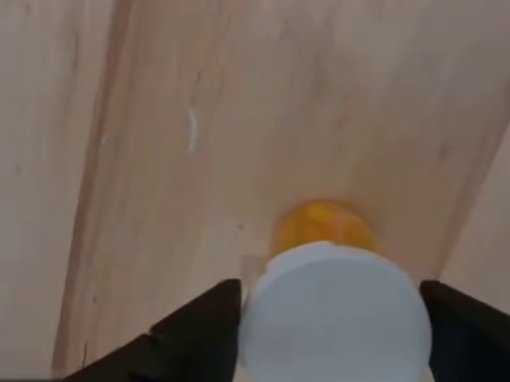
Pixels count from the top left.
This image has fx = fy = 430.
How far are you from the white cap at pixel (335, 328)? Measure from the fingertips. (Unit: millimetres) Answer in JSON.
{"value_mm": 18}
